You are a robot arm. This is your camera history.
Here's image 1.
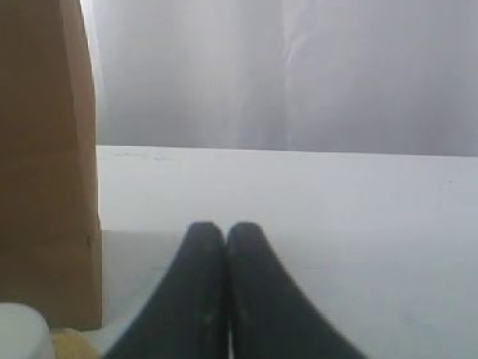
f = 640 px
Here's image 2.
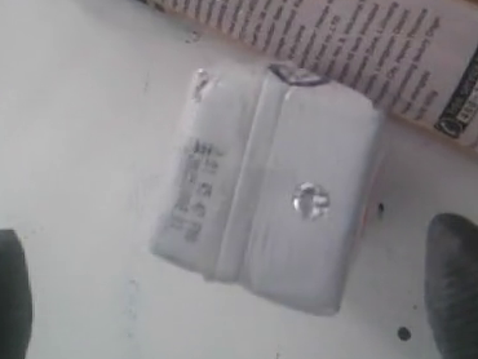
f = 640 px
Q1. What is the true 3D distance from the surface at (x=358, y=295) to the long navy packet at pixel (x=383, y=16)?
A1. I get 9.7 centimetres.

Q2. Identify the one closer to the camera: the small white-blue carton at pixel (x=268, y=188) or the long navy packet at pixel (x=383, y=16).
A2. It looks like the small white-blue carton is nearer.

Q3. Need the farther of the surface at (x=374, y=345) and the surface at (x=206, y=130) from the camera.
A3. The surface at (x=374, y=345).

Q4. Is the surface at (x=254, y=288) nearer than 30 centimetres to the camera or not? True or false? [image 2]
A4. true

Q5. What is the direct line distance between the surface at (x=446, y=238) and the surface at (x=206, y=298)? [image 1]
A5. The distance is about 53.3 centimetres.

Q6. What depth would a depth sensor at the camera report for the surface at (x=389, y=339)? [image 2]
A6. It's roughly 23.1 centimetres from the lens.

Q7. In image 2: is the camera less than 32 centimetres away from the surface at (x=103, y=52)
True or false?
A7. true

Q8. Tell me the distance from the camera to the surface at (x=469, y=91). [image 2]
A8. It's about 19.4 centimetres away.

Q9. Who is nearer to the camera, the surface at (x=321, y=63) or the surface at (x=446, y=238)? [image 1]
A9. The surface at (x=446, y=238) is closer to the camera.

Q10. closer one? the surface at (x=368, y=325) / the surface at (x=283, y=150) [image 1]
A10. the surface at (x=368, y=325)

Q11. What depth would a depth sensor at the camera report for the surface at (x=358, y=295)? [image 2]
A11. The camera is 23.2 centimetres from the surface at (x=358, y=295).

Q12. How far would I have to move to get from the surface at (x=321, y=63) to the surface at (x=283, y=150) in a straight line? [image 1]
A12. ~12.3 centimetres

